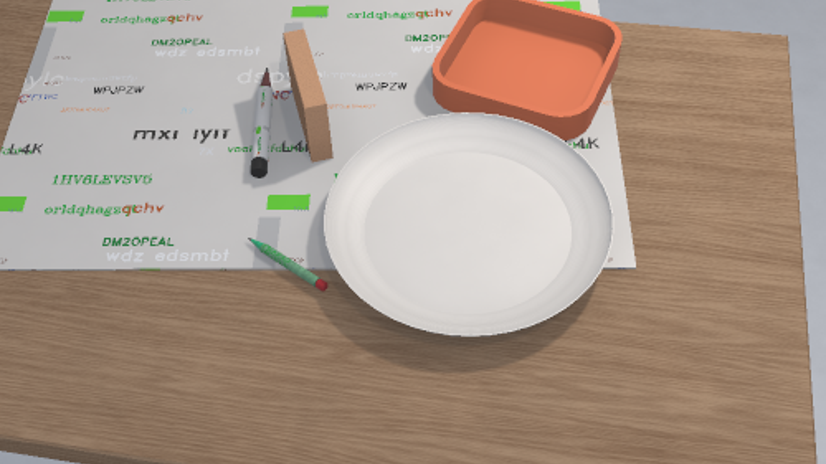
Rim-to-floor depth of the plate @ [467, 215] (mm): 18
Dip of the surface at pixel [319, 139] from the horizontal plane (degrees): 90
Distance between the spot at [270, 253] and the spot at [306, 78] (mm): 161
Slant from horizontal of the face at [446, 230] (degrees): 0
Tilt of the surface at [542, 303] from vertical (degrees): 68
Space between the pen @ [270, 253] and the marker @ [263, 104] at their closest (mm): 71
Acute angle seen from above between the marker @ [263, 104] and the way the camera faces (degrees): 0
